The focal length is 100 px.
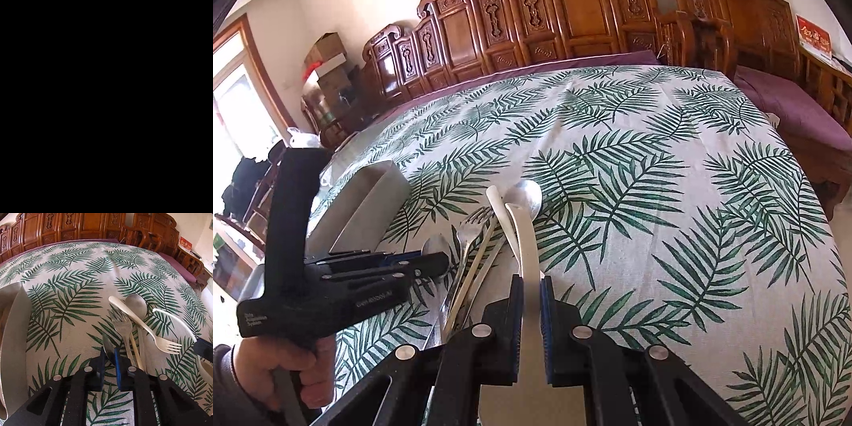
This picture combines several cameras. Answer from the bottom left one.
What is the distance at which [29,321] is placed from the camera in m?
0.14

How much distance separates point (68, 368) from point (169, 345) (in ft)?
0.51

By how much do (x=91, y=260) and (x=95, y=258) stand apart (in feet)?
0.07

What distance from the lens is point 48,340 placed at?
0.13 metres

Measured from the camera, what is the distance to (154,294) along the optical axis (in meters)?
0.21

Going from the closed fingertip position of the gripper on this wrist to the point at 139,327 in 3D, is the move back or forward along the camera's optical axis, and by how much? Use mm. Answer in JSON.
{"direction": "forward", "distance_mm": 28}

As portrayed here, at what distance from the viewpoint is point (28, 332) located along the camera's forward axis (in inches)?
5.03

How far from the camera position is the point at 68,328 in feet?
0.47

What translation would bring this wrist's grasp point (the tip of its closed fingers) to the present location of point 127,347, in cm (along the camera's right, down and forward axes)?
(2.4, -0.3, 0.2)

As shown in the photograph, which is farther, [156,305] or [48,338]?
[156,305]

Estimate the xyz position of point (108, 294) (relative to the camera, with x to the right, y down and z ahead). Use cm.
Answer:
(0.3, -4.8, 18.9)

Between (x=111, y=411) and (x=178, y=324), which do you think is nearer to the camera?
(x=111, y=411)

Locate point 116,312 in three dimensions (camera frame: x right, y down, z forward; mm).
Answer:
(16, -12, 163)

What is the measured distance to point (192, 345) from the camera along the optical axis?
153 millimetres

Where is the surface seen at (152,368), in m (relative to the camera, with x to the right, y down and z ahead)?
(0.067, 0.072, 0.123)

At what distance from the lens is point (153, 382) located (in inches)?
2.46

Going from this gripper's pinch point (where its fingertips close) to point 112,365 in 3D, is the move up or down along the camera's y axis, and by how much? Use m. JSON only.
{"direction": "down", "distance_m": 0.018}

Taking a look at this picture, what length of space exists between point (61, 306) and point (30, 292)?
101mm

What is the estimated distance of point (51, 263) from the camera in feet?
0.80

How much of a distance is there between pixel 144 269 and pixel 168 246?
1.24 meters

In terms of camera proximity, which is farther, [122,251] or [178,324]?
[122,251]

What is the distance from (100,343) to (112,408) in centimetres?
9.2

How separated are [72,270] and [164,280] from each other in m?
0.28

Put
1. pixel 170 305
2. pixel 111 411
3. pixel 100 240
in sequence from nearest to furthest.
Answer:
pixel 111 411, pixel 170 305, pixel 100 240

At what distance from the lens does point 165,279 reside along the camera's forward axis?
277mm

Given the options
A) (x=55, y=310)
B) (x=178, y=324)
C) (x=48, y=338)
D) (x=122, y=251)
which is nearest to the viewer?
(x=48, y=338)

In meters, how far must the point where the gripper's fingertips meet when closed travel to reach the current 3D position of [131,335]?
0.04
